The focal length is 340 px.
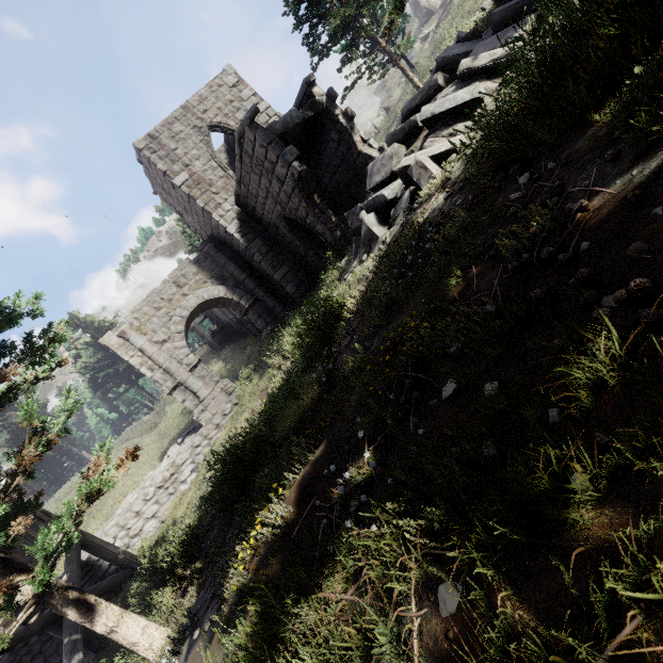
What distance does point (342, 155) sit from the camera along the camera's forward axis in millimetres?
13229

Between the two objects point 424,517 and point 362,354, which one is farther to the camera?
point 362,354

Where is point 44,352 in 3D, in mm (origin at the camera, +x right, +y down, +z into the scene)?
(-5040, 364, 5947)

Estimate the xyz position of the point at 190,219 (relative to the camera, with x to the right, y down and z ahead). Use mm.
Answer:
(-7475, -5947, 17980)

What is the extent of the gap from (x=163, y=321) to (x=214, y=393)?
4.25 m

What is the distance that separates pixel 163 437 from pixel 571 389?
29.4m

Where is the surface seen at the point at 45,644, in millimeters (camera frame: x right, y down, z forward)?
(-10731, 11721, 12710)

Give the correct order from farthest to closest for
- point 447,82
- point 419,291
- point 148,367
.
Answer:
point 148,367, point 447,82, point 419,291

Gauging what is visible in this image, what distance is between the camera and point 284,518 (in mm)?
2951

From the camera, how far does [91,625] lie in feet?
15.1

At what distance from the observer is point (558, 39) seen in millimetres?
2831

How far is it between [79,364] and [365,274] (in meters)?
41.7

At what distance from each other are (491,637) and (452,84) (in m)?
8.60

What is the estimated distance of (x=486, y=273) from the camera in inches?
104

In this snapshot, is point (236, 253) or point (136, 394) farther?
point (136, 394)

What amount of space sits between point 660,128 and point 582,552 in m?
1.98

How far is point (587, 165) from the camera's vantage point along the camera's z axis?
2269 millimetres

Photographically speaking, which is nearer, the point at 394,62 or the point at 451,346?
the point at 451,346

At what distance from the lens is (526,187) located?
2.89 meters

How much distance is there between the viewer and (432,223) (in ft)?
14.2

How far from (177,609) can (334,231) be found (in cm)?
1029

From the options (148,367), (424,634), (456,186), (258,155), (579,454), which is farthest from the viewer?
(148,367)

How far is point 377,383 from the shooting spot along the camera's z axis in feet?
9.89
